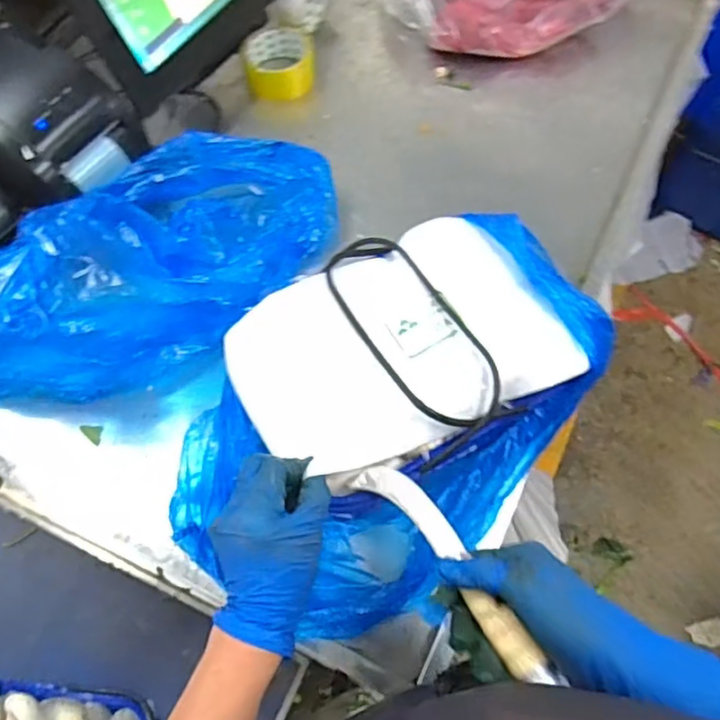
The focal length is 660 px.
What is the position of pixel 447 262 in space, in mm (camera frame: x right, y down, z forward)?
(70, -78, 536)

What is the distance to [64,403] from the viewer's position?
25.86 inches

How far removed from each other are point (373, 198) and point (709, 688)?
616 millimetres

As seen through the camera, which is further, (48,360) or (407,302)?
(48,360)

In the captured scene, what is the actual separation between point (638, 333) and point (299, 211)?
113.3 centimetres

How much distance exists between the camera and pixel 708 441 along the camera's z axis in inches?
59.19

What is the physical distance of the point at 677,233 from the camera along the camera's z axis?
1.736m

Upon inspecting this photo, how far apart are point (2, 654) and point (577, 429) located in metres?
1.203

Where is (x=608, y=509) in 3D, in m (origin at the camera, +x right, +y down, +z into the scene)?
(0.531, 0.322, 1.439)

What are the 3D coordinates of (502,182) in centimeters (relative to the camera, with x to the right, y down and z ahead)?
(17.4, -21.6, 81.6)

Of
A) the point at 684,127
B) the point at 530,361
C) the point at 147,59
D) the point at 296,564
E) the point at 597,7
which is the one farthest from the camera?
the point at 684,127

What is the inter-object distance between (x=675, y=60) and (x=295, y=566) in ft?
2.679

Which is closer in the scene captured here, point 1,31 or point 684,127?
point 1,31

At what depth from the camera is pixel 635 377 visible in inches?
60.91

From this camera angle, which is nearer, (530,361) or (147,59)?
(530,361)

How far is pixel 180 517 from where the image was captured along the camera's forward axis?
57.0 centimetres

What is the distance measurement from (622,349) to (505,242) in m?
1.147

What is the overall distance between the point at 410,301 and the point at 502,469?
0.159 meters

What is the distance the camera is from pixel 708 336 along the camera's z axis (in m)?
1.633

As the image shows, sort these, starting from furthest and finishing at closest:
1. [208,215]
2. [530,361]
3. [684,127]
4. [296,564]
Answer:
1. [684,127]
2. [208,215]
3. [530,361]
4. [296,564]

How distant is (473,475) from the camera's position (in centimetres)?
54.0

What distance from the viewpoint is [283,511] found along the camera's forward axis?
0.424 meters

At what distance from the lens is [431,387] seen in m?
0.495
